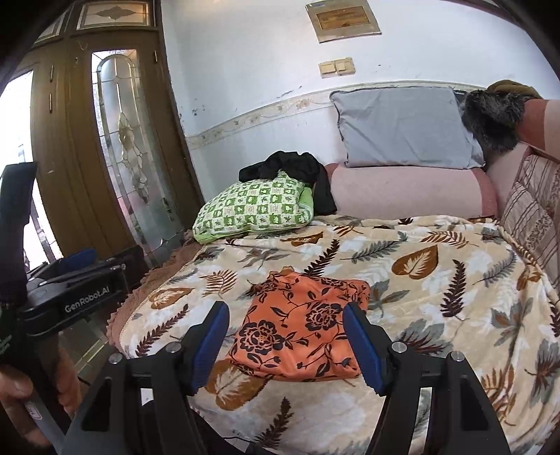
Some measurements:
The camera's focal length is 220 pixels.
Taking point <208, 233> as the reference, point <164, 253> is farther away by 31.8 centimetres.
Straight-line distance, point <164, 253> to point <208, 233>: 53.3 centimetres.
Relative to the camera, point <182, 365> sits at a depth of 7.1 centimetres.
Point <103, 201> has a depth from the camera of 78.8 centimetres.
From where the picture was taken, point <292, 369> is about 29.9 centimetres away.
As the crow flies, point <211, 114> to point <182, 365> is 146.0 centimetres.
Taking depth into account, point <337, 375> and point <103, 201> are 119.7 centimetres apart.
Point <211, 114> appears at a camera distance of 114.6 centimetres.
